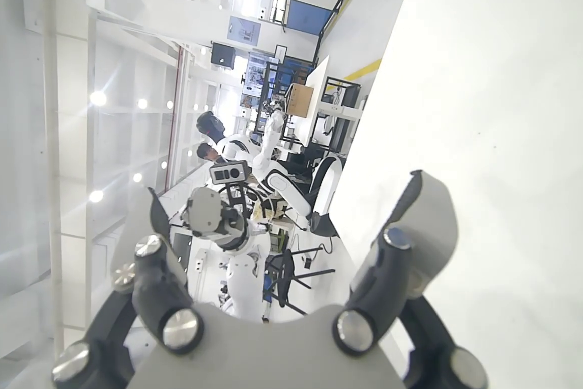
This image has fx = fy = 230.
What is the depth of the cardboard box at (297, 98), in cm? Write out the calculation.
True span ≈ 21.7 cm
Edges: (294, 115), (301, 85)
Apparent span = √((301 − 294)² + (115 − 85)²) = 31 px
Depth = focal length × true span ÷ apparent span = 230 × 21.7 ÷ 31 = 161.0 cm
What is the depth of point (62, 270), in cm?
326.3
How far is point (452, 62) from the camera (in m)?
0.32
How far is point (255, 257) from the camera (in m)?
0.47
